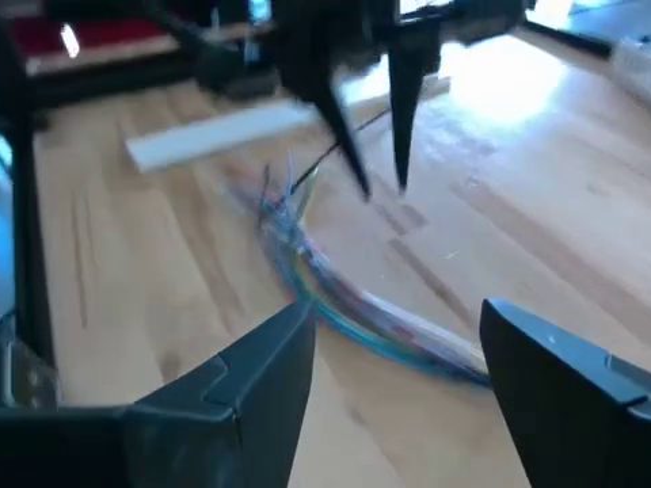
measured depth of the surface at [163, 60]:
58.4 centimetres
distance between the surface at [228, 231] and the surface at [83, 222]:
12.2 centimetres
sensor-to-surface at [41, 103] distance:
52.9 centimetres
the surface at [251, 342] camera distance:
7.8 centimetres
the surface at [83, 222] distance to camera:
37.6 centimetres
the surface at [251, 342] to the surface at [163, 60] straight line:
59.9 centimetres
